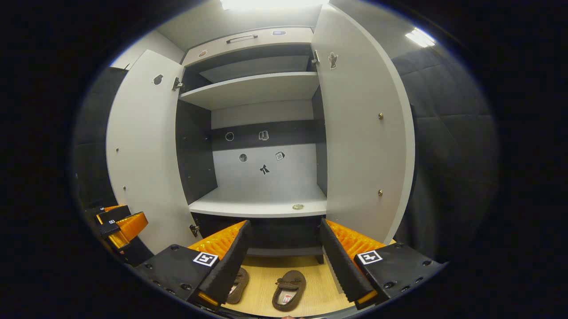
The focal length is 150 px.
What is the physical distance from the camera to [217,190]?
0.608 m

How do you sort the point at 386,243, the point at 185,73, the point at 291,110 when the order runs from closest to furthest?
the point at 386,243 < the point at 185,73 < the point at 291,110

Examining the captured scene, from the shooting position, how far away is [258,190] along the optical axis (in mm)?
609

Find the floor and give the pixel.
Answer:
(315, 288)

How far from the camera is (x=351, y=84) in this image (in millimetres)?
180

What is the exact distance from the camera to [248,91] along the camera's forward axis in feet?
1.517

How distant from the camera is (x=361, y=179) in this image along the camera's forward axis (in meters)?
0.195

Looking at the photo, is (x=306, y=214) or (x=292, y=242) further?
(x=292, y=242)

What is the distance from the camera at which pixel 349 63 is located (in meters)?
0.160

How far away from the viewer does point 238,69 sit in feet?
1.637

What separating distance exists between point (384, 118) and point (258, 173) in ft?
1.956

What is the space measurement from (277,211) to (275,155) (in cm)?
32.7

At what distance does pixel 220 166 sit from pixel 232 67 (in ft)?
1.819

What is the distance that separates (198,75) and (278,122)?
482 millimetres

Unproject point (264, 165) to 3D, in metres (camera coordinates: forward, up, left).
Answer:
(0.655, -0.014, 0.097)

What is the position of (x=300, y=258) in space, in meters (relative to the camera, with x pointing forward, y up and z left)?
(0.481, -0.468, -0.068)

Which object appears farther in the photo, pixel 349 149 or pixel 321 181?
pixel 321 181

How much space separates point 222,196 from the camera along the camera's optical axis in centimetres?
52.3
